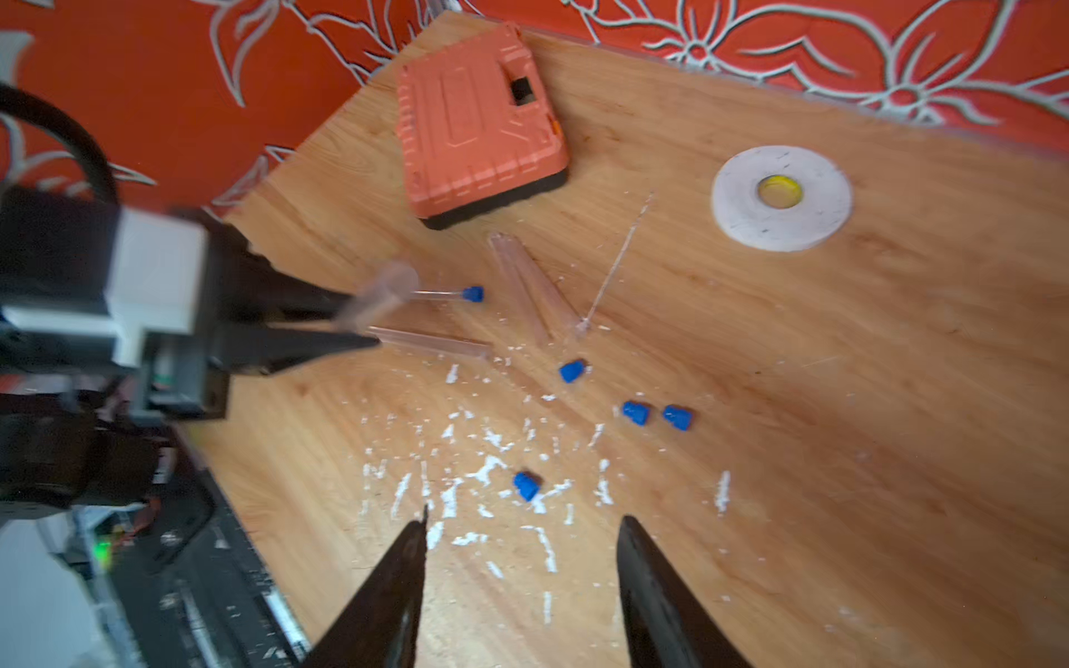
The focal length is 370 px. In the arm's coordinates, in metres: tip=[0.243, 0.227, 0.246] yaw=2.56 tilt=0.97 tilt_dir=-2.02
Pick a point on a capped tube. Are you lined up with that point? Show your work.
Capped tube: pixel (440, 294)
Going straight down, the gripper lands at: (581, 542)
Offset right in the image ~ -0.142 m
Offset up in the image ~ 0.229 m
Image right, in the arm's axes = (cos(yaw), sin(yaw)) = (cos(2.56), sin(2.56)) = (-0.836, 0.549)
Image up, in the arm's axes = (-sin(yaw), cos(yaw)) = (-0.549, -0.836)
Move = offset right * image right + offset up * image up = -0.142 * (-0.836, 0.549) + 0.229 * (-0.549, -0.836) = (-0.007, -0.269) m
New position = tip + move = (0.243, 0.227) + (-0.007, -0.269) = (0.236, -0.042) m
Distance to move = sqrt((-0.007)**2 + (-0.269)**2) = 0.269 m
Lined up (within 0.02 m)? 0.269 >= 0.02, so no
